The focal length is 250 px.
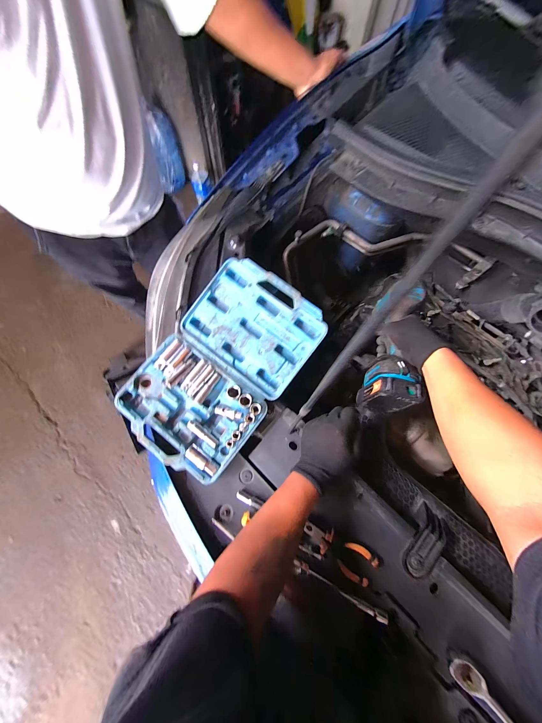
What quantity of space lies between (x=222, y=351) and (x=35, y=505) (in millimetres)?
1440

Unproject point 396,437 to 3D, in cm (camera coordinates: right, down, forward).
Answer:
(28.9, 17.6, 56.4)

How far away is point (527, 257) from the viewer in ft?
1.766

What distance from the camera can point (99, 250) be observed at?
0.698 metres

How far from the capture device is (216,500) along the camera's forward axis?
1.458 feet

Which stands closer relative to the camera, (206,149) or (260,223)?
(260,223)

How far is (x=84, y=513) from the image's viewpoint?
1112 millimetres

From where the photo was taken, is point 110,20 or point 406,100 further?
point 406,100

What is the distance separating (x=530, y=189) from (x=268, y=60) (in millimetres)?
591

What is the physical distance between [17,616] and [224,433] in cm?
139.6

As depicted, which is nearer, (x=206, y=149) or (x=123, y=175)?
(x=123, y=175)

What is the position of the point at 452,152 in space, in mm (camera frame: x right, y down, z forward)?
(381, -437, 515)

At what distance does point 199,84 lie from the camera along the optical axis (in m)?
1.214

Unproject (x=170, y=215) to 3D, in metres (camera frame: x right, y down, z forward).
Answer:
(-0.320, -0.464, 0.781)

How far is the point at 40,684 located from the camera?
92.7 cm

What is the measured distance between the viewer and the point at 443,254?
0.776 meters

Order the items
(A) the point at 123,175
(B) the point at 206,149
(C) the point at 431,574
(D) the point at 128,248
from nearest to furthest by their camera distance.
(C) the point at 431,574 → (A) the point at 123,175 → (D) the point at 128,248 → (B) the point at 206,149

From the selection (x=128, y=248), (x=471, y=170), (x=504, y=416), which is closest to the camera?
(x=504, y=416)

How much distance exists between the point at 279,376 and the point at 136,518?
113.5 centimetres

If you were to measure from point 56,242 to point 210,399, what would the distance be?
60.6 centimetres

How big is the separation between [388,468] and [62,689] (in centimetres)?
150.8

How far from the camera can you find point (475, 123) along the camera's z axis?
1.654 feet

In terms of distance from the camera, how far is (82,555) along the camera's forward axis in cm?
106.6
